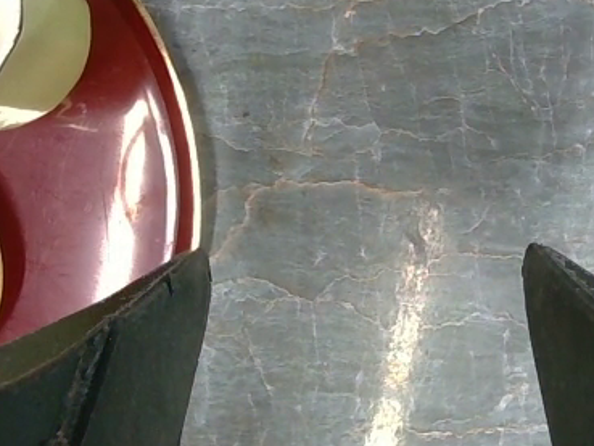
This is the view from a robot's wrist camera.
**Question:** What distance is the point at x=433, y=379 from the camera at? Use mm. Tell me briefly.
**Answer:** Looking through the camera, the point at x=433, y=379 is about 314 millimeters away.

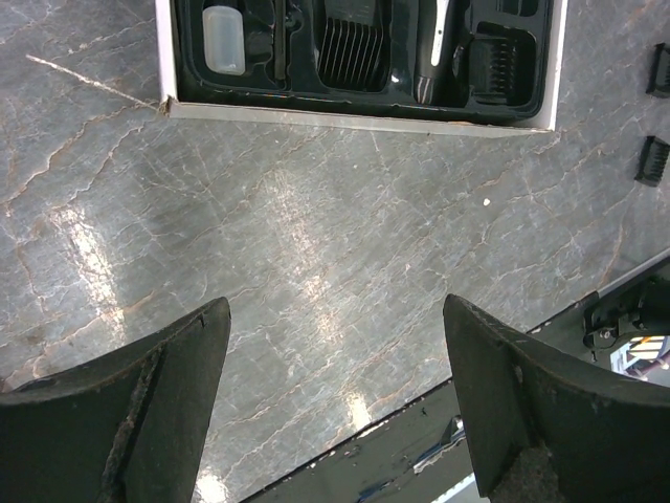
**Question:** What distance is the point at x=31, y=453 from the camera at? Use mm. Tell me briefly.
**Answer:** Looking through the camera, the point at x=31, y=453 is about 55 millimeters away.

